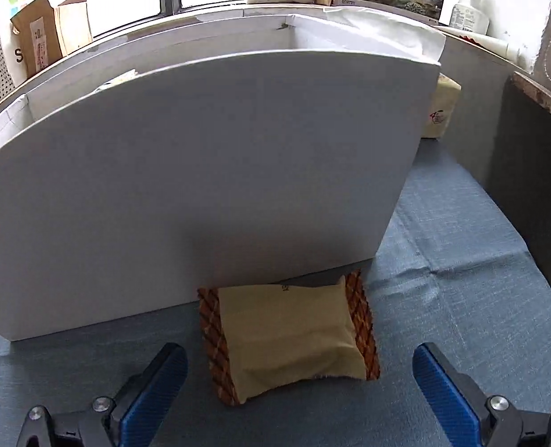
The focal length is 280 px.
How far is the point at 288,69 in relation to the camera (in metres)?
0.070

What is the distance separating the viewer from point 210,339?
0.119 meters

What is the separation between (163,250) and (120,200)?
0.032 m

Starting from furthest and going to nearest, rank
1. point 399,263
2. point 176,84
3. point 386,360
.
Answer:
point 399,263
point 386,360
point 176,84

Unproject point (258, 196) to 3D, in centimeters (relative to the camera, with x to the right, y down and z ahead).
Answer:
(-0.6, -1.0, 10.3)

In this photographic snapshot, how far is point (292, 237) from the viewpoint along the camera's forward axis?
4.96 inches

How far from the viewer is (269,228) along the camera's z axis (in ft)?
0.387

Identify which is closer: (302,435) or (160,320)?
(302,435)

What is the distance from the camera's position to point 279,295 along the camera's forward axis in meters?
0.131

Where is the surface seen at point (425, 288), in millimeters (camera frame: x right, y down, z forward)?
(91, 37, 145)

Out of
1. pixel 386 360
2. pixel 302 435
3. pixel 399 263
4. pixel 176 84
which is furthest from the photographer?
pixel 399 263

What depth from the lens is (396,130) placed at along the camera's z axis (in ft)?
0.307

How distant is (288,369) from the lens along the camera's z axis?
0.354 feet

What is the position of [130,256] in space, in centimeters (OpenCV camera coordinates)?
(-6.3, 1.2, 10.6)

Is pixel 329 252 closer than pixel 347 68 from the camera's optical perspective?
No

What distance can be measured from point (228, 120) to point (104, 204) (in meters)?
0.052

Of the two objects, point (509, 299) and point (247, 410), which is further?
point (509, 299)

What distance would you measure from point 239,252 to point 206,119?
0.216ft

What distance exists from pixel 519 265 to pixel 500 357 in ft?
0.289

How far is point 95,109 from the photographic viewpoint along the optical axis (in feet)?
0.200

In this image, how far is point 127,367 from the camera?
0.119 metres

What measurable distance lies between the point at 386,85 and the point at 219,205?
7.3 centimetres

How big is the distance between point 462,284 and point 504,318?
4.0 centimetres
